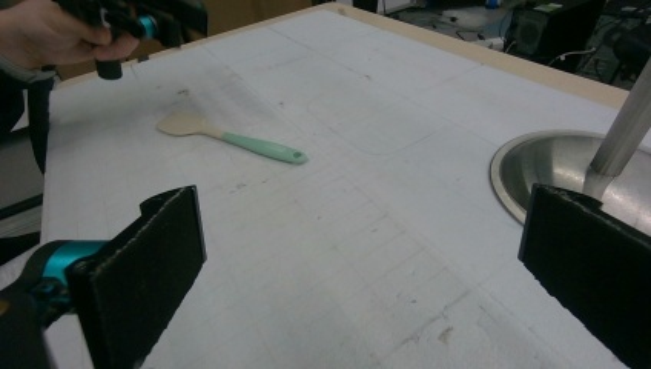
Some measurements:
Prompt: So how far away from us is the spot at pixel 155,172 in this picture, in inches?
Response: 13.0

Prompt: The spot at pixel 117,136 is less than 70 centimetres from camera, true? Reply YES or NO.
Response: YES

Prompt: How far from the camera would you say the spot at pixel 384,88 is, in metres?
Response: 0.405

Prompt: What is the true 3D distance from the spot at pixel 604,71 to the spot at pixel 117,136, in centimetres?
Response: 171.8

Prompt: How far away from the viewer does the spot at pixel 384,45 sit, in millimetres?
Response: 506

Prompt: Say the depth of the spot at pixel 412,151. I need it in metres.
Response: 0.309

